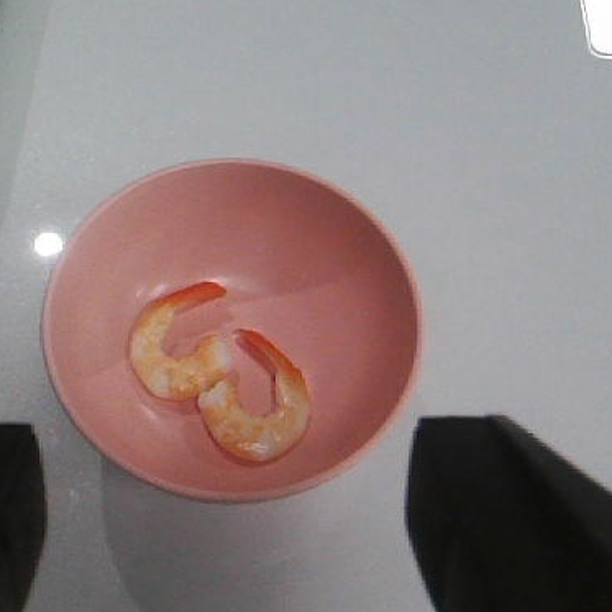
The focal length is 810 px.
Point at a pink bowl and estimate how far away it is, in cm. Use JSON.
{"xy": [314, 273], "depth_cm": 33.5}
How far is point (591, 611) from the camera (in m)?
0.079
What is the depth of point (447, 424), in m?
0.107
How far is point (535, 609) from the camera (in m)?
0.079
